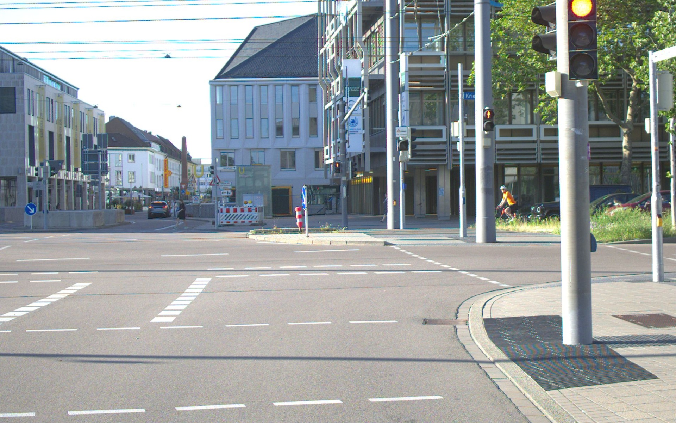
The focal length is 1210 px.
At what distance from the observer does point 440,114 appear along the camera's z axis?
72.4m

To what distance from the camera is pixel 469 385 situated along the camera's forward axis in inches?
367

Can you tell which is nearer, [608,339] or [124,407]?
[124,407]

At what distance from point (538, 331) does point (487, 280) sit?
6870 mm

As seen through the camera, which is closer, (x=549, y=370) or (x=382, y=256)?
(x=549, y=370)

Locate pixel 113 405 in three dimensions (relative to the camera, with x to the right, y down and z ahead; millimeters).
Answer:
(-1554, 1376, 8422)

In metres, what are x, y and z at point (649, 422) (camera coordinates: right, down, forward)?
(2.01, 1.37, 7.71)

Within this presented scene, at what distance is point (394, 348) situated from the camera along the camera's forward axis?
11.5 meters

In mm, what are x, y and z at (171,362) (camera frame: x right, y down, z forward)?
(-1434, 1346, 10511)

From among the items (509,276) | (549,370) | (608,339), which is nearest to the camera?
(549,370)

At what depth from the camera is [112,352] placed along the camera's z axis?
11206 millimetres

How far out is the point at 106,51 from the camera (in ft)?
120

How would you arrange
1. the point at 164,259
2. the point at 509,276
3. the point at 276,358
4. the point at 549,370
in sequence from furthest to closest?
the point at 164,259, the point at 509,276, the point at 276,358, the point at 549,370

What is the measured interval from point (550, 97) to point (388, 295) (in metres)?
46.5

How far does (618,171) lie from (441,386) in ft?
209

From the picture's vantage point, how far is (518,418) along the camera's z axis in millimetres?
8041

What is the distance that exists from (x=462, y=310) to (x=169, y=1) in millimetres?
21137

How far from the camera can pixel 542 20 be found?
5766cm

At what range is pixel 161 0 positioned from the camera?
33835 millimetres

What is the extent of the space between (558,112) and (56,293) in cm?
4771

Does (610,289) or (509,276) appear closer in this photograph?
(610,289)

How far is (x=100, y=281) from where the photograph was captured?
1988 centimetres

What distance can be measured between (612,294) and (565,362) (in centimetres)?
654
